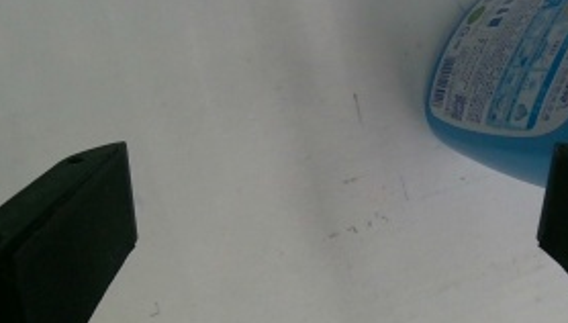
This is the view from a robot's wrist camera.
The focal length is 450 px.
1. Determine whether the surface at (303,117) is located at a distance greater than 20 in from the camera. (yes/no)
no
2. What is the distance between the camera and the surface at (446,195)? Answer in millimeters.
Close to 243 mm.
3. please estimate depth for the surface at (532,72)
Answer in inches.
Approximately 5.9 in.
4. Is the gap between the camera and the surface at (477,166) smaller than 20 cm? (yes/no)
no
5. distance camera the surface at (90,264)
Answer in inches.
Estimated at 3.2 in.
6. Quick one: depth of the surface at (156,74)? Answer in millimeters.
It's about 224 mm away.
